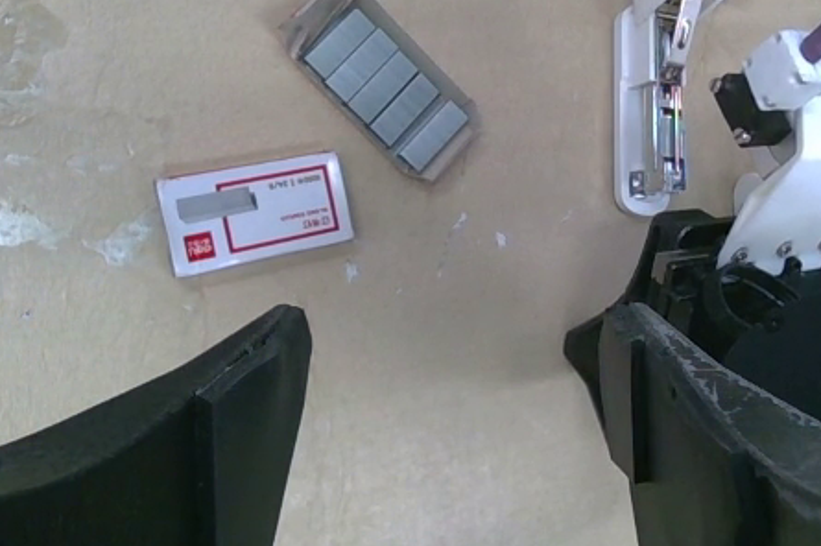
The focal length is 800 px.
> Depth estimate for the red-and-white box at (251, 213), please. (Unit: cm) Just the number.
30.1
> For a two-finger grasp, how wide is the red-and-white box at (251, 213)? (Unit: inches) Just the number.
1.4
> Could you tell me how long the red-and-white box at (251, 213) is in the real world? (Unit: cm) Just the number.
6.7
